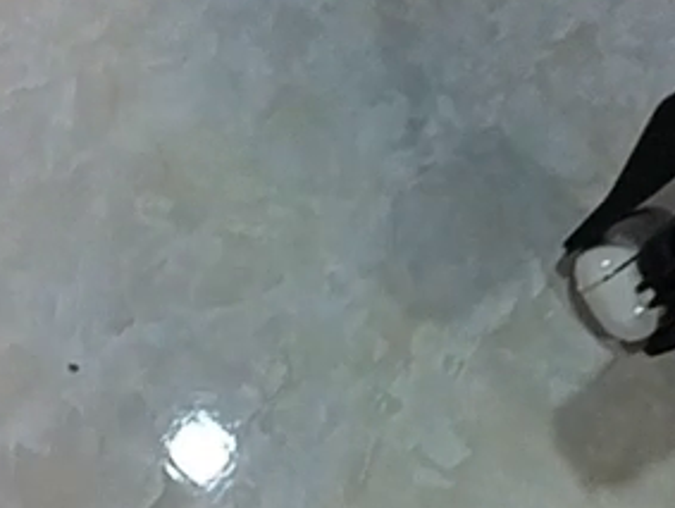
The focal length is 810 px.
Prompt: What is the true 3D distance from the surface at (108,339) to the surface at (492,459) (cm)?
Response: Somewhere around 14.5 cm.

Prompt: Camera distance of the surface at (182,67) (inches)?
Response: 13.1 in or so.

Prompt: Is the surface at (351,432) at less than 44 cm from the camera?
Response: yes

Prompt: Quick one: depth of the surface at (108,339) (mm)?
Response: Roughly 286 mm.

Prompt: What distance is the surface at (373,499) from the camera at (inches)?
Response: Estimated at 10.7 in.

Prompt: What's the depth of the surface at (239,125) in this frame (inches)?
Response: 12.8 in from the camera.

